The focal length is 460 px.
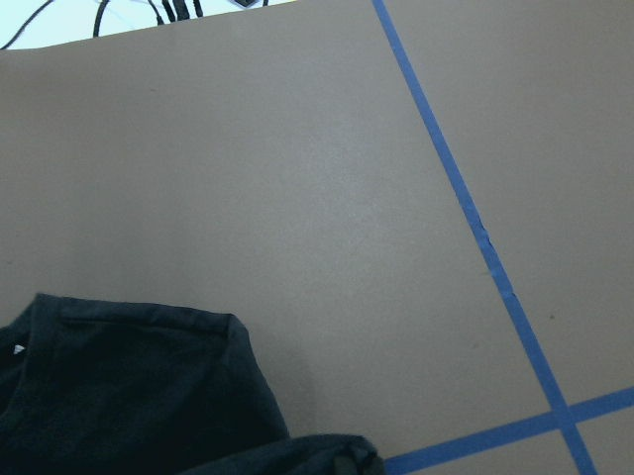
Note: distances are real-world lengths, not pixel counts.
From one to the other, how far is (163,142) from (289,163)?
10.1 centimetres

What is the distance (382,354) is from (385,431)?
44 millimetres

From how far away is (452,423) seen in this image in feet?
0.876

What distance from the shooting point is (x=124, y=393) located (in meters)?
0.273

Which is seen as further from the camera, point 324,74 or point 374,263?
point 324,74

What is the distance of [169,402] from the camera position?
0.882 feet

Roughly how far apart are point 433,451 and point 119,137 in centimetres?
31.6

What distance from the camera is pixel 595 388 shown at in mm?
275

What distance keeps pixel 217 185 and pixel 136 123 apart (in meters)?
0.092

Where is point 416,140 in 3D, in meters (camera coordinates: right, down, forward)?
(0.077, -0.075, 0.359)

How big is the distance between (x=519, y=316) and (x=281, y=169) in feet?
0.639

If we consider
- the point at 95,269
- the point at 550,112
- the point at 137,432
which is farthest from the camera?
the point at 550,112

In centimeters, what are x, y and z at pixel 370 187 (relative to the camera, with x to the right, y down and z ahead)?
(3.9, -3.6, 34.0)

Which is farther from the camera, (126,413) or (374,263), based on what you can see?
(374,263)

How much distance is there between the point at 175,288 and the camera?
304 millimetres

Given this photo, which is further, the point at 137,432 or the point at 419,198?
the point at 419,198

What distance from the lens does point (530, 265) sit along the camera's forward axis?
0.311 m

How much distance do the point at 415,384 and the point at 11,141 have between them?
1.155 feet

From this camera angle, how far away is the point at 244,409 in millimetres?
265

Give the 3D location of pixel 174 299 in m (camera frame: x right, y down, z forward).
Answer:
(-0.094, 0.042, 0.301)

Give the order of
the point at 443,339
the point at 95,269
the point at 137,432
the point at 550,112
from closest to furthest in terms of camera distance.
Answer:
1. the point at 137,432
2. the point at 443,339
3. the point at 95,269
4. the point at 550,112

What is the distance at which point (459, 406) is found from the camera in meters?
0.271

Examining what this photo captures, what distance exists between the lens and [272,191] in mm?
339
